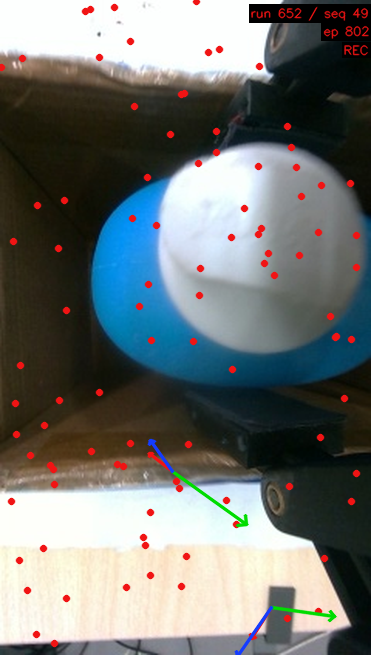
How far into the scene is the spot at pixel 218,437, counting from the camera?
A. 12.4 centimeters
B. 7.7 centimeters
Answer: B. 7.7 centimeters
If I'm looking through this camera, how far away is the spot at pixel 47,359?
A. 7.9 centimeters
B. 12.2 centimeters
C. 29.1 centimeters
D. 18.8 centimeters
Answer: B. 12.2 centimeters
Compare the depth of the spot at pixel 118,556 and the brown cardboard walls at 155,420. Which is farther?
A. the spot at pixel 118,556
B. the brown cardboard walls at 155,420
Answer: A. the spot at pixel 118,556
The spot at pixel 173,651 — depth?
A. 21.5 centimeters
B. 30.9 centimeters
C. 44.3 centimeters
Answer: B. 30.9 centimeters
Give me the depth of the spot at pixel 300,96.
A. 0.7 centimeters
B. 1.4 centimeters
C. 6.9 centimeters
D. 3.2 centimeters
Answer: C. 6.9 centimeters
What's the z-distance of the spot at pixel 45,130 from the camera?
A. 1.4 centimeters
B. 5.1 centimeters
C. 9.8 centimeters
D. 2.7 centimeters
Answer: C. 9.8 centimeters
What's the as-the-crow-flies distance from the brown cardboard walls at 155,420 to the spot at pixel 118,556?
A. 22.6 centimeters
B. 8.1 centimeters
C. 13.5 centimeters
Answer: A. 22.6 centimeters
